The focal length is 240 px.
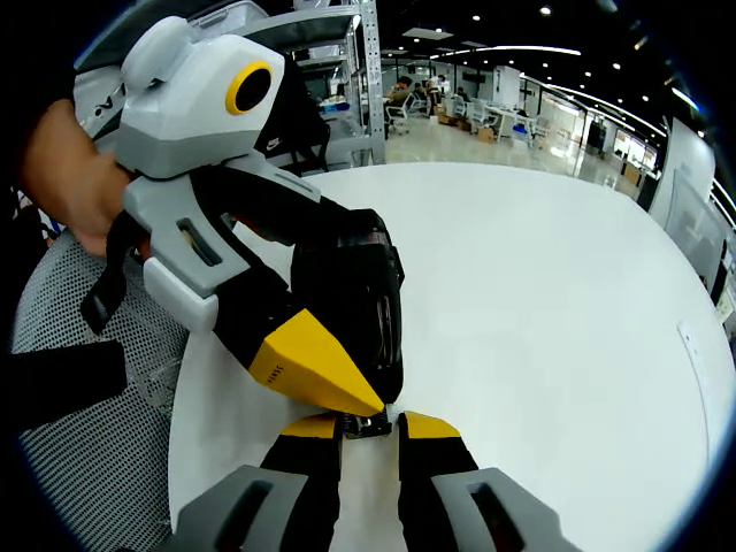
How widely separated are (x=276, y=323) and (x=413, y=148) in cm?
333.4

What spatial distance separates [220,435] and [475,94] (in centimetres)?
572.7

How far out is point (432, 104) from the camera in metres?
3.735

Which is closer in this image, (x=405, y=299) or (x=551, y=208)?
(x=405, y=299)

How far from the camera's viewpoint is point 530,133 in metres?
2.932

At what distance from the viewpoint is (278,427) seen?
0.126 meters

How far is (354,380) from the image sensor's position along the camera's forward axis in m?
0.083

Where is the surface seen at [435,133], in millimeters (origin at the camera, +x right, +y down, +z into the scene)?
(1070, -2631, 3321)

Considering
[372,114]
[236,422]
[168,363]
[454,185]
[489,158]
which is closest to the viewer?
[236,422]

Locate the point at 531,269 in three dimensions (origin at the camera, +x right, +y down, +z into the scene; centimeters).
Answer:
(15.5, -2.2, 19.7)

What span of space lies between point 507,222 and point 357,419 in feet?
0.867

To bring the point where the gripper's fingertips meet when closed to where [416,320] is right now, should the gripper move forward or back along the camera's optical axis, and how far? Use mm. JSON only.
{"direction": "forward", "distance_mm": 47}

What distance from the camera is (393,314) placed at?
10.1 cm

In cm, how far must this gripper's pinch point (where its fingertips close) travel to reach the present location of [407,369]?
3.3

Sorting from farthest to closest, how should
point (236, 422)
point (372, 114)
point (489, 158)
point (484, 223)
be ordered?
point (489, 158) → point (372, 114) → point (484, 223) → point (236, 422)

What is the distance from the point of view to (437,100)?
3.672m

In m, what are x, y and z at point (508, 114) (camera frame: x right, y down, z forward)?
(2.279, -2.941, 2.725)

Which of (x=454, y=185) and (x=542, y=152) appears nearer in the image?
(x=454, y=185)

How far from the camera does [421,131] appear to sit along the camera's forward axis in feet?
11.081

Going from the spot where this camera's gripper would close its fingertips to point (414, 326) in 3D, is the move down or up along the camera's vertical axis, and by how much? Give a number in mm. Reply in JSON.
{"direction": "up", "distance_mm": 38}

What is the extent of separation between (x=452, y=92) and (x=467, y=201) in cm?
521.1

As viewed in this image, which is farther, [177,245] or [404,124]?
[404,124]

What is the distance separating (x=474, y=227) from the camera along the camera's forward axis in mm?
245

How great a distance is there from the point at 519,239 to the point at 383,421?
0.748 ft

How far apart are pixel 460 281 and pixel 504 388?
0.094 metres

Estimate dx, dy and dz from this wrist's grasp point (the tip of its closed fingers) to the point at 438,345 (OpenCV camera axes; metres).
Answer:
(0.042, -0.026, 0.032)

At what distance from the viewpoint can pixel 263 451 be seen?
0.376ft
